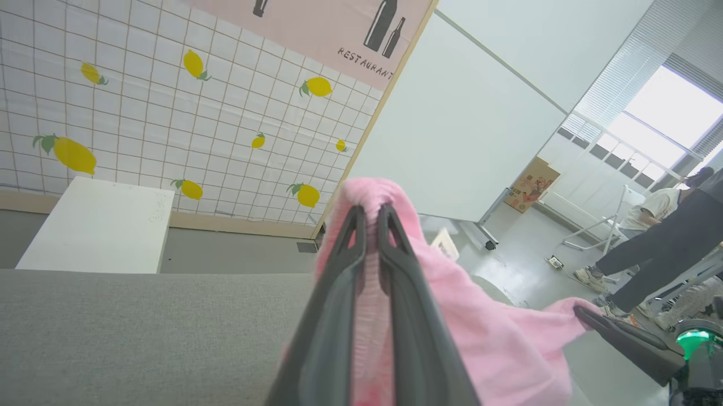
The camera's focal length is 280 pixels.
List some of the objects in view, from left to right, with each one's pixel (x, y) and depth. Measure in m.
1. white rectangular table: [96, 225]; 0.572 m
2. lemon print backdrop: [219, 114]; 0.663 m
3. white board panel: [456, 128]; 1.194 m
4. cardboard box: [538, 177]; 2.601 m
5. white board panel: [561, 47]; 1.139 m
6. white folding chair: [629, 198]; 2.274 m

